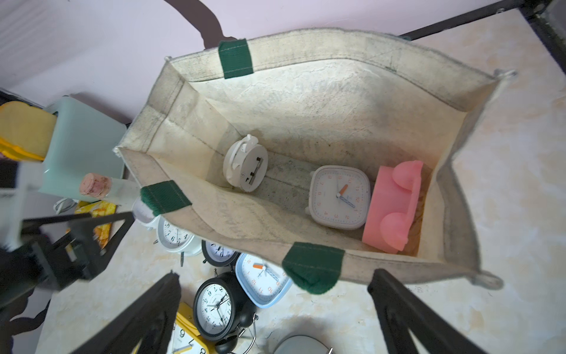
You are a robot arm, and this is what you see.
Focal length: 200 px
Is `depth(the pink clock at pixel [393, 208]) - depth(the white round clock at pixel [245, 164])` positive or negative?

negative

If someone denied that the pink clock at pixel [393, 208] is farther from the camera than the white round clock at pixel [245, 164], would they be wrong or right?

right

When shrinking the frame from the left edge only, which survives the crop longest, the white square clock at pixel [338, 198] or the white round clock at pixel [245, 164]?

the white square clock

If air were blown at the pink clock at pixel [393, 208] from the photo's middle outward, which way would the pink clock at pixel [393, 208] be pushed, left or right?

right

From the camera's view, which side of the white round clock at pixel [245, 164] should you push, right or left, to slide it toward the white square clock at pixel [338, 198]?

left

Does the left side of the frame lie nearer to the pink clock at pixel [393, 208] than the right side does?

no

